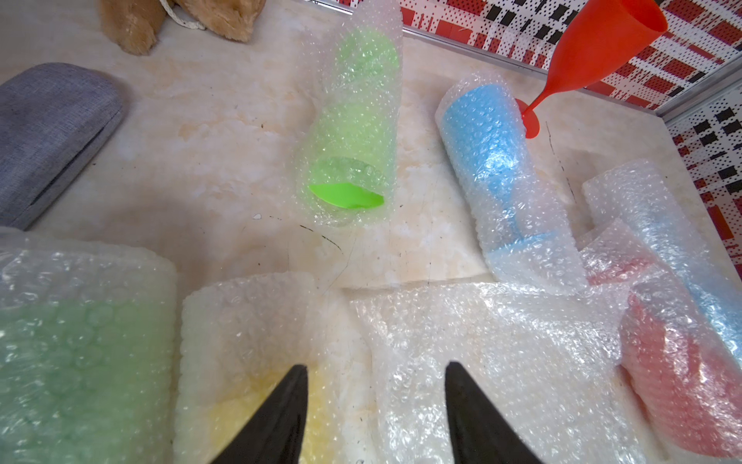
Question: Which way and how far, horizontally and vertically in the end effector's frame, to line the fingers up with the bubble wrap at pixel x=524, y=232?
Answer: Move 15cm right and 3cm down.

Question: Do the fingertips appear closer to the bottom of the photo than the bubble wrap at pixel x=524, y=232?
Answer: Yes.

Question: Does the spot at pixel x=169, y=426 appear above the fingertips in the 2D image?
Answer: No.

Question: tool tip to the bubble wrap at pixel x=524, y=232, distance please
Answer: Distance is 23cm.

